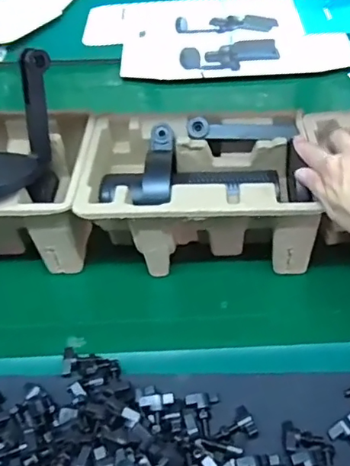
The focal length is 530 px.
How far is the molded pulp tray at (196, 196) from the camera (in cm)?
54.5
